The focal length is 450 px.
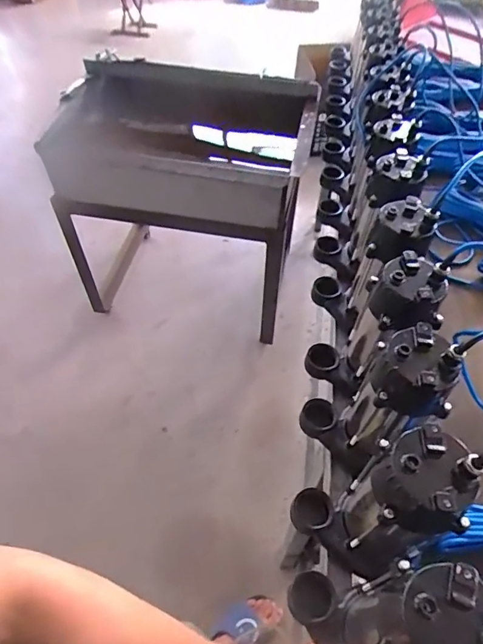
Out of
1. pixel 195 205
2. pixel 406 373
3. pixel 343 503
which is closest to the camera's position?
pixel 406 373

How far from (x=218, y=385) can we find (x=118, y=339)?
550 mm

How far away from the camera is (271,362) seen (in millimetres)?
1675

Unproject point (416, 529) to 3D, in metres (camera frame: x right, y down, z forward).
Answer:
(0.178, 0.210, 0.453)

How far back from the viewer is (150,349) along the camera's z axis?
65.78 inches

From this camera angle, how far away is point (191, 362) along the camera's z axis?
1613mm

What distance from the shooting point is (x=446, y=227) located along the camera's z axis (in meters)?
1.05

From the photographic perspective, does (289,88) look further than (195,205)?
Yes

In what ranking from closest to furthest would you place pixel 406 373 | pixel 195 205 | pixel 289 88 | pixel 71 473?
pixel 406 373 < pixel 195 205 < pixel 289 88 < pixel 71 473

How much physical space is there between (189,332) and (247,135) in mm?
806

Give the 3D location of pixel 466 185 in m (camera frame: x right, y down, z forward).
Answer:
(0.560, -0.339, 1.113)

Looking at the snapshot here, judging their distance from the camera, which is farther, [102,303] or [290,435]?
[102,303]

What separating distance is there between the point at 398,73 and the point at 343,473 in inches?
35.68

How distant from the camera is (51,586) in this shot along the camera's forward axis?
35.9 cm

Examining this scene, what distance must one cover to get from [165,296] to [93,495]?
2.518 feet

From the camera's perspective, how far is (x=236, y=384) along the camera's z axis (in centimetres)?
159.7

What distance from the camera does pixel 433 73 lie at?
133.1 cm

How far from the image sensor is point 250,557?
1.39m

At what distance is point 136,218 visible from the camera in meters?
1.32

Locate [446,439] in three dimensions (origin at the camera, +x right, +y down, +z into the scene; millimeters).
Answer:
(207, 119, 451)

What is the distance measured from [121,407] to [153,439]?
6.44 inches

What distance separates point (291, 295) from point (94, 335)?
33.43 inches
